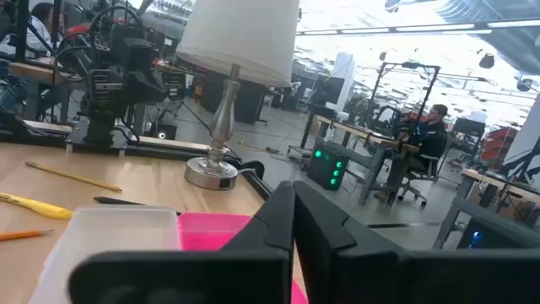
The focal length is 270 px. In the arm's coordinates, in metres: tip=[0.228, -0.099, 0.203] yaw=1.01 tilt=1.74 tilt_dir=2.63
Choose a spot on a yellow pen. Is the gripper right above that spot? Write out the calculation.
Yellow pen: at (49, 210)
Spot straight below the gripper: below the picture
Error right in the picture ~ -0.287 m
Error up in the picture ~ 0.261 m
Picture right, in the arm's axes = (cos(yaw), sin(yaw)) = (cos(1.01), sin(1.01)) = (0.532, 0.847)
Picture up, in the arm's axes = (-sin(yaw), cos(yaw)) = (-0.847, 0.532)
Move = error right * picture right + error up * picture up = -0.287 * (0.532, 0.847) + 0.261 * (-0.847, 0.532) = (-0.374, -0.104) m
Target = tip + move = (0.228, -0.099) + (-0.374, -0.104) = (-0.146, -0.203) m
Distance to move = sqrt((-0.374)**2 + (-0.104)**2) = 0.388 m
Lined up (within 0.02 m)? 0.388 >= 0.02, so no
